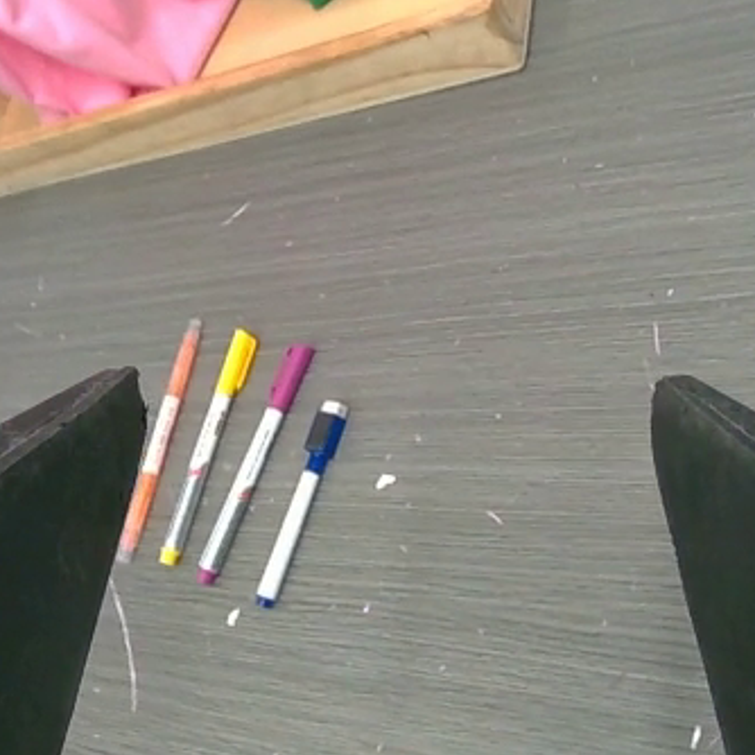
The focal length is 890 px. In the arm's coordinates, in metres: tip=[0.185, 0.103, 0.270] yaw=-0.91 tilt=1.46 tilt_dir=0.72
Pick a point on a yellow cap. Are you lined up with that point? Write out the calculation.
Yellow cap: at (245, 344)
Spot straight below the gripper: (715, 654)
Gap right in the image ≈ -0.240 m
Gap up in the image ≈ 0.195 m
Image right, in the arm's axes = (cos(yaw), sin(yaw)) = (cos(-0.91), sin(-0.91)) = (0.614, -0.790)
Image up, in the arm's axes = (-sin(yaw), cos(yaw)) = (0.790, 0.614)
Move = gap right × image right + gap up × image up = -0.240 × (0.614, -0.790) + 0.195 × (0.790, 0.614) = (0.007, 0.309) m
Goal = tip + move = (0.185, 0.103) + (0.007, 0.309) = (0.192, 0.412) m
Distance to move = √(0.007² + 0.309²) = 0.309 m
Lined up (within 0.02 m)? 0.309 ≥ 0.02, so no
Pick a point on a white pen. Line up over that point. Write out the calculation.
White pen: at (324, 432)
Spot straight below the gripper: (715, 654)
Gap right in the image ≈ -0.179 m
Gap up in the image ≈ 0.125 m
Image right, in the arm's axes = (cos(yaw), sin(yaw)) = (cos(-0.91), sin(-0.91)) = (0.614, -0.790)
Image up, in the arm's axes = (-sin(yaw), cos(yaw)) = (0.790, 0.614)
Move = gap right × image right + gap up × image up = -0.179 × (0.614, -0.790) + 0.125 × (0.790, 0.614) = (-0.011, 0.218) m
Goal = tip + move = (0.185, 0.103) + (-0.011, 0.218) = (0.174, 0.321) m
Distance to move = √((-0.011)² + 0.218²) = 0.218 m
Already lined up (within 0.02 m)? 0.218 ≥ 0.02, so no
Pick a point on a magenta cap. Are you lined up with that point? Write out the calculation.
Magenta cap: at (294, 360)
Spot straight below the gripper: (715, 654)
Gap right in the image ≈ -0.202 m
Gap up in the image ≈ 0.175 m
Image right, in the arm's axes = (cos(yaw), sin(yaw)) = (cos(-0.91), sin(-0.91)) = (0.614, -0.790)
Image up, in the arm's axes = (-sin(yaw), cos(yaw)) = (0.790, 0.614)
Move = gap right × image right + gap up × image up = -0.202 × (0.614, -0.790) + 0.175 × (0.790, 0.614) = (0.014, 0.267) m
Goal = tip + move = (0.185, 0.103) + (0.014, 0.267) = (0.199, 0.370) m
Distance to move = √(0.014² + 0.267²) = 0.267 m
Lined up (within 0.02 m)? 0.267 ≥ 0.02, so no
